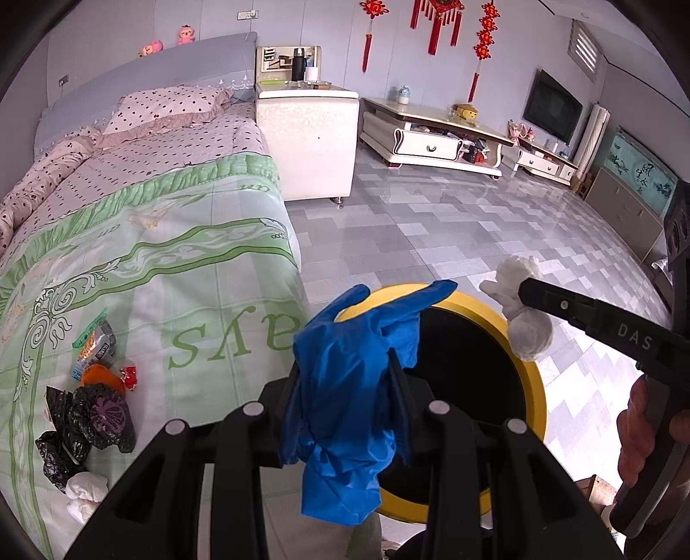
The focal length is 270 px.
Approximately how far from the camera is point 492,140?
5.790 feet

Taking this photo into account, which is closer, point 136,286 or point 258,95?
point 136,286

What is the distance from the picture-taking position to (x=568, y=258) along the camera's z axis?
1.424m

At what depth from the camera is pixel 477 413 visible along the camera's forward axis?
1.007 ft

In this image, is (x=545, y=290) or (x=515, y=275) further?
(x=515, y=275)

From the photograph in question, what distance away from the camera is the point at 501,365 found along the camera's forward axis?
29.7 cm

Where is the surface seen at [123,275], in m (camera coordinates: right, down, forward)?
(-0.360, -0.030, 0.320)

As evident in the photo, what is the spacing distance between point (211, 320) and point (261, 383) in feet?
0.327

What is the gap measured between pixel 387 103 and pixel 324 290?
1815 millimetres

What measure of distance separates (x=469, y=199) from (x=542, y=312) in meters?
1.852

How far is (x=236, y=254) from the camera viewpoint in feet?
1.155

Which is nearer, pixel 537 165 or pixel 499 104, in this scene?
pixel 499 104

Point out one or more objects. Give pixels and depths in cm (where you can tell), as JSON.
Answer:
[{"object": "crumpled blue rubber glove", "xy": [345, 401], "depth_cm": 9.5}, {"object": "snack wrapper", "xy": [93, 345]}, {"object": "bed", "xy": [173, 259], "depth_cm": 34.2}, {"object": "white tissue", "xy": [84, 491]}, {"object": "cream nightstand", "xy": [311, 142], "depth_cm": 104.7}, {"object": "red wrapper", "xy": [128, 375], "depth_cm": 20.6}]

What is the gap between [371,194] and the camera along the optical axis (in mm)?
1499

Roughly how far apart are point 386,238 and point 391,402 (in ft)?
3.831

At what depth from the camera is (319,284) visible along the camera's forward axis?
0.979m

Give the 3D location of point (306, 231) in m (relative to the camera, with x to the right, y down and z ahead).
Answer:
(-0.176, -0.282, 1.184)

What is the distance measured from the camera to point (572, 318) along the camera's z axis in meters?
0.118
